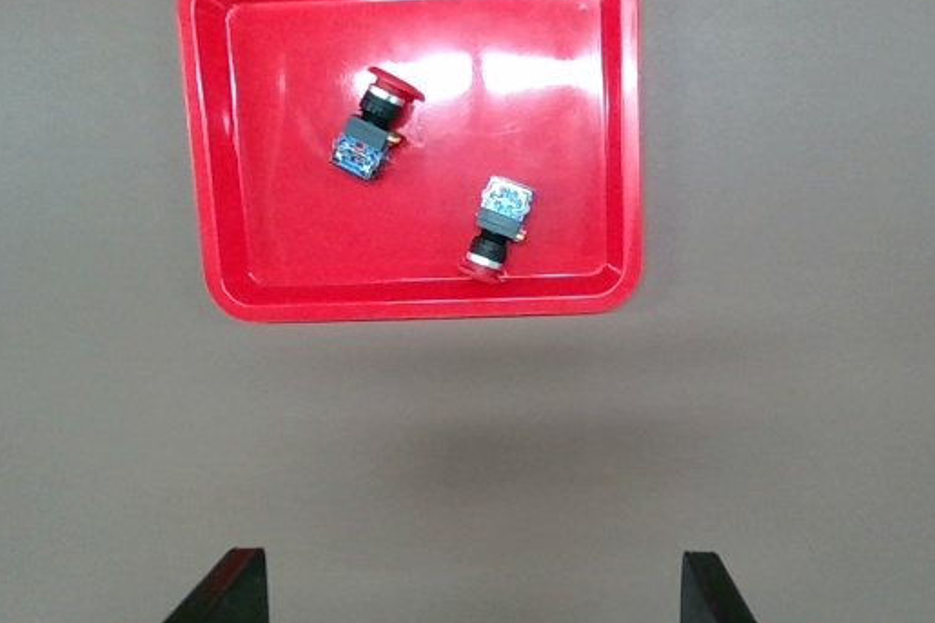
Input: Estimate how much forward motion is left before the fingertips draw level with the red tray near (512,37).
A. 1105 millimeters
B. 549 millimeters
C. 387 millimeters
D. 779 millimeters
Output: C.
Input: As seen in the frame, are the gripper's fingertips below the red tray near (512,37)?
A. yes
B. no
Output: A.
